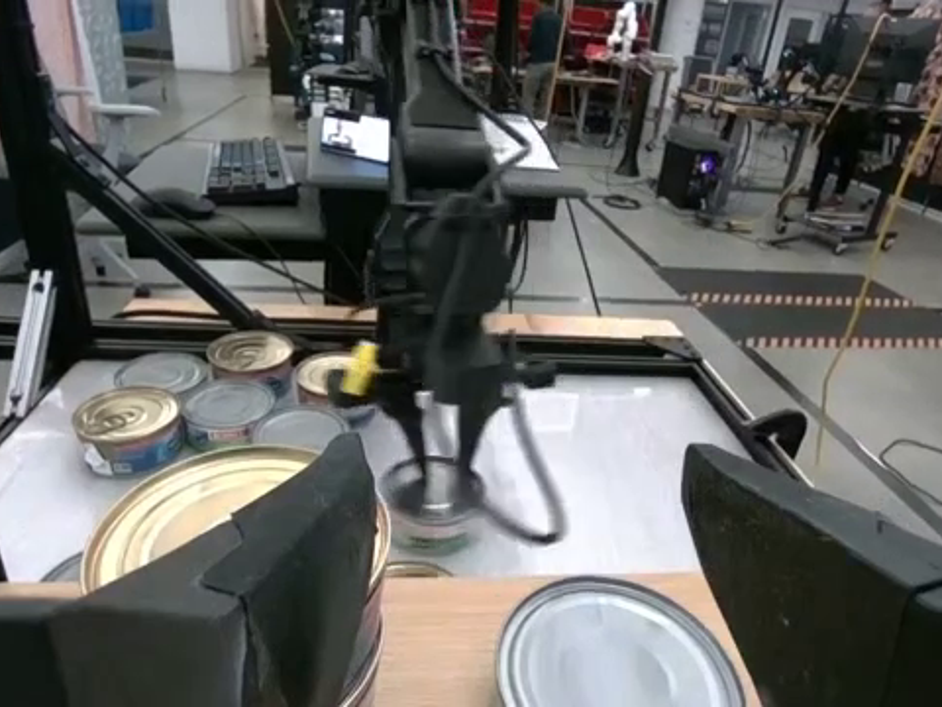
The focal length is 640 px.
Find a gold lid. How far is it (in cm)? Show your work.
Position in the image: (187, 499)
Edge pixels: (82, 561), (278, 445)
Size in pixels = sqrt((278 - 82)^2 + (561 - 445)^2) = 228 px
Physical size ≈ 6.8 cm
Depth = focal length * physical size / size in pixels = 640 * 6.8 / 228 = 19.1 cm
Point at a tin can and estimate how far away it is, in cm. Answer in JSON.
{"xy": [126, 423], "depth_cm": 55.0}
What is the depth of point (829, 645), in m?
0.068
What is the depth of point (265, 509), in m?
0.080
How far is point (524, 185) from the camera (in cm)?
110.1
